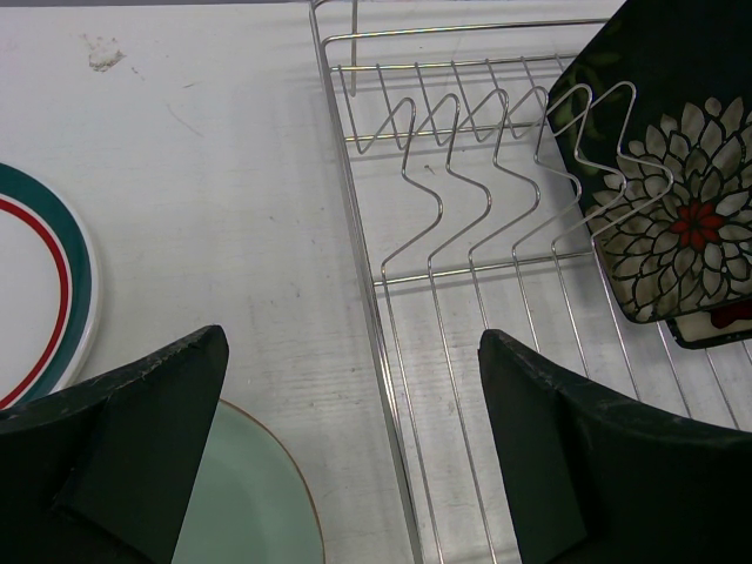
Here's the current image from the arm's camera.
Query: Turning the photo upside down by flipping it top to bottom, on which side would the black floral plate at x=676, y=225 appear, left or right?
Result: Right
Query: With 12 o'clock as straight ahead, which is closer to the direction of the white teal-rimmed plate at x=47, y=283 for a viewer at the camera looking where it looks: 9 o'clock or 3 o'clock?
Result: 9 o'clock
